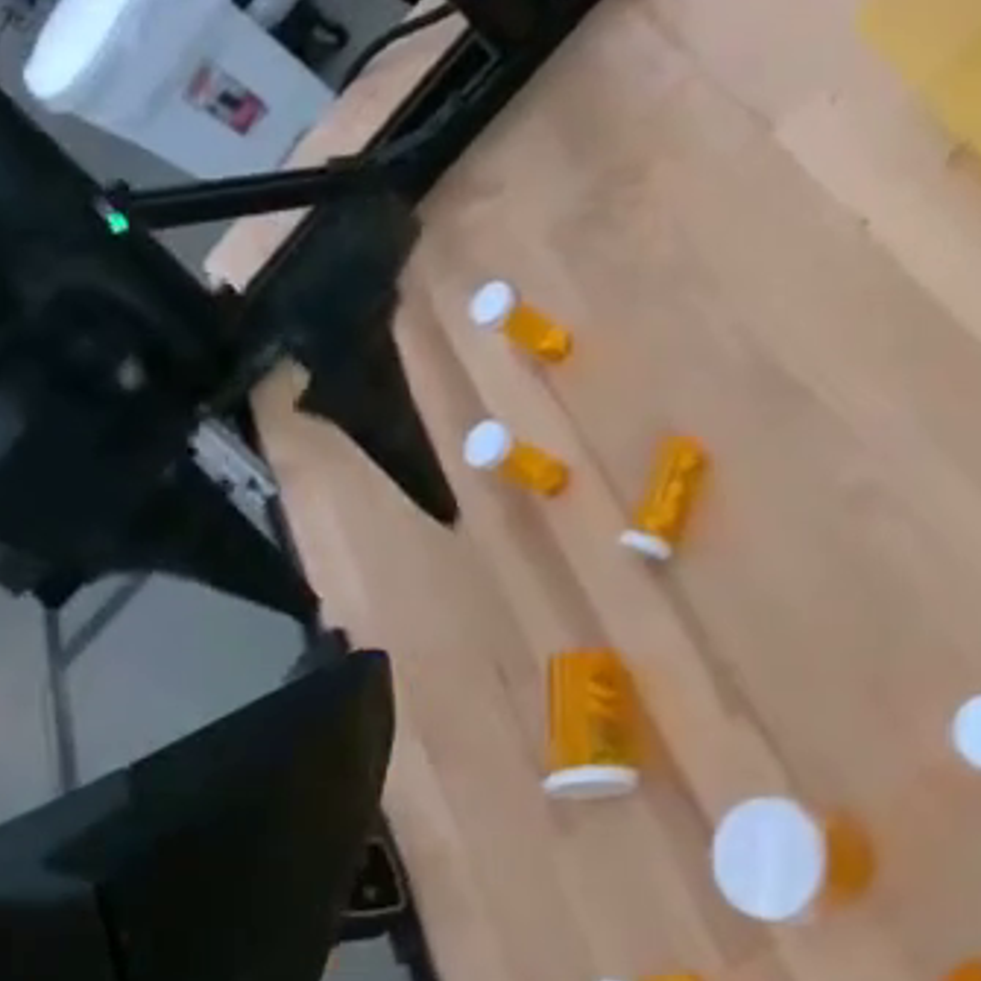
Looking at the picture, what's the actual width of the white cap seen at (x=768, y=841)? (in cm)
4.5
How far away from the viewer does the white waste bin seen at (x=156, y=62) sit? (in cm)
199.7
